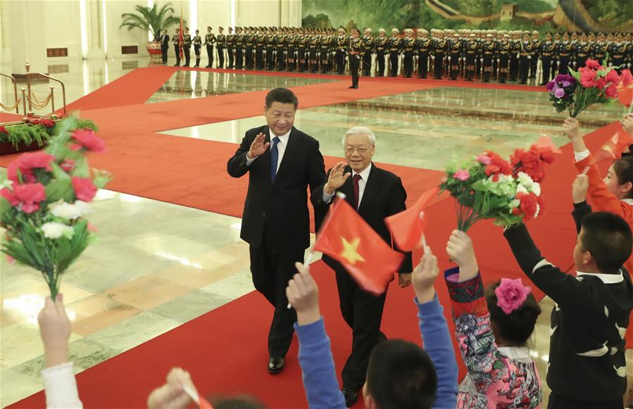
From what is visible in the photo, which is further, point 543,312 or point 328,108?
point 328,108

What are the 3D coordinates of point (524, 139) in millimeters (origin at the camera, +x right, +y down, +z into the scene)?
(3566, -1112, 11539)

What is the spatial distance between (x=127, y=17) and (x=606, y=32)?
66.4 feet

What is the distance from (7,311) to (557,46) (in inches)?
822

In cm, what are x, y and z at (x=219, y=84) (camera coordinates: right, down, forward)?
(-295, -365, 2039)

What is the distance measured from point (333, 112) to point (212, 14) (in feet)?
60.3

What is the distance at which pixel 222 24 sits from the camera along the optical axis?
3106cm

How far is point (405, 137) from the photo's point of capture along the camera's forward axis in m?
11.6

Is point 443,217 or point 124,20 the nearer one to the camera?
point 443,217

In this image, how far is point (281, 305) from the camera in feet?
12.6

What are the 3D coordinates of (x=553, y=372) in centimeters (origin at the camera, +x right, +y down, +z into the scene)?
(93, 66, 264)

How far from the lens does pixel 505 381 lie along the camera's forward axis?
7.47 feet

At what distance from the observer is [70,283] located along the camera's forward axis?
16.7ft

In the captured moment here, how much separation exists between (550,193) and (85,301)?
5454 millimetres

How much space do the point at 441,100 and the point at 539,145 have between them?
15.5 meters

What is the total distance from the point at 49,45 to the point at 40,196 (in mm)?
29039

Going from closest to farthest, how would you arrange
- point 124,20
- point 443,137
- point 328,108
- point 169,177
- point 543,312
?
point 543,312, point 169,177, point 443,137, point 328,108, point 124,20

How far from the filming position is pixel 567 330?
2.56 metres

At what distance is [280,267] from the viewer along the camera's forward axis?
3.86 m

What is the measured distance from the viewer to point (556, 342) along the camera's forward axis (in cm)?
263

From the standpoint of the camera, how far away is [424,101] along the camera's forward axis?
17.1 metres

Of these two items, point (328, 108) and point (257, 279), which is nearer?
point (257, 279)

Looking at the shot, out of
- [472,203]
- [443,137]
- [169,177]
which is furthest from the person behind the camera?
[443,137]
